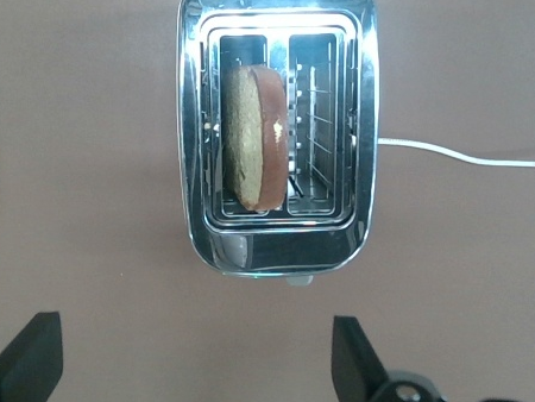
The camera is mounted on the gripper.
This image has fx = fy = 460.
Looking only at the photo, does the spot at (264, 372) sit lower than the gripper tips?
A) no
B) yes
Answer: B
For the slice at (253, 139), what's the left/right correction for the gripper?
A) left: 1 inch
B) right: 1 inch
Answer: B
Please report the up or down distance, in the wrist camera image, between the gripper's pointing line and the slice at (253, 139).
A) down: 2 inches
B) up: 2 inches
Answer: B
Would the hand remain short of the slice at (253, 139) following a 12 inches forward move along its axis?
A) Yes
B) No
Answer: B
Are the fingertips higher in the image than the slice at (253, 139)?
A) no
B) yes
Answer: A
